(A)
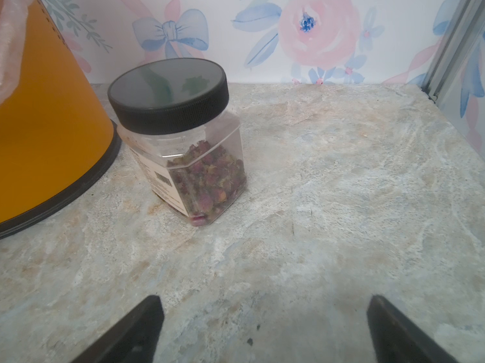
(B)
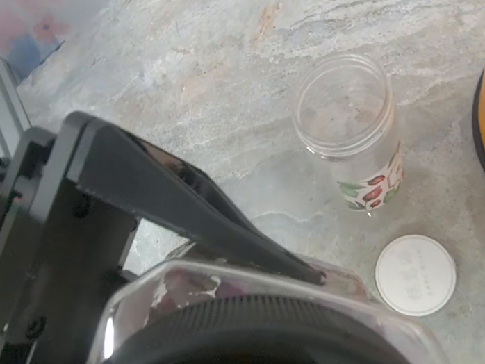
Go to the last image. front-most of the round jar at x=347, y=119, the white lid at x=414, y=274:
The round jar.
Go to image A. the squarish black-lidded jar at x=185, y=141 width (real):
0.085 m.
